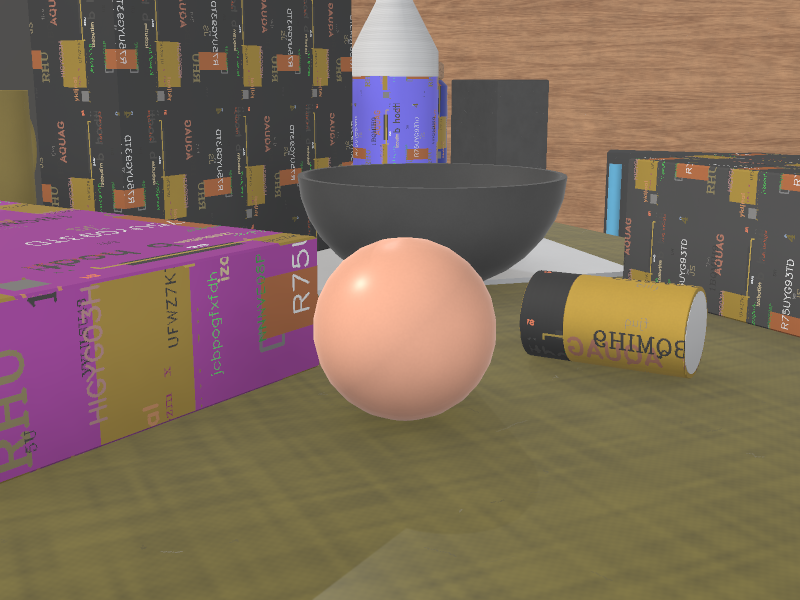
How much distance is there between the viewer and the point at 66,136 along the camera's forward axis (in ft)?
1.538

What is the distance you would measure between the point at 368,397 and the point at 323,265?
26.9cm

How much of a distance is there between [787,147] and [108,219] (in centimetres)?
368.2

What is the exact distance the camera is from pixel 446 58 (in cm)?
417.3

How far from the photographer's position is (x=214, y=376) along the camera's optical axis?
322 mm

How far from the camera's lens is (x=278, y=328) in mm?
346

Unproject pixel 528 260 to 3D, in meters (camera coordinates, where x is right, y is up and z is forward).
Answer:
(0.074, 0.023, 0.570)

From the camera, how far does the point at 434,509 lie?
0.246 meters

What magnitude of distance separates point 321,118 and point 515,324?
21.6cm

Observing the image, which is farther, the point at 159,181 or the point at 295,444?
the point at 159,181

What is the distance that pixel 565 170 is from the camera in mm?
4057

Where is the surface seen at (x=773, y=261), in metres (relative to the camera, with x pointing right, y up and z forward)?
(0.157, 0.016, 0.417)

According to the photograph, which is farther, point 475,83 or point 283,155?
point 475,83

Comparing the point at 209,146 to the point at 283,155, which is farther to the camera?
the point at 283,155

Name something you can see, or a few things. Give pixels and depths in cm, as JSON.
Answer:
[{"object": "battery", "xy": [615, 322], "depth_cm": 35.0}, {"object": "mug", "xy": [17, 148], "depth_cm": 70.8}]

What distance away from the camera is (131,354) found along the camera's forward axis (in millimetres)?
292

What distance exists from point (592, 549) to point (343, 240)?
27.7 cm

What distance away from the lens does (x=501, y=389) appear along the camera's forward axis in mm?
342
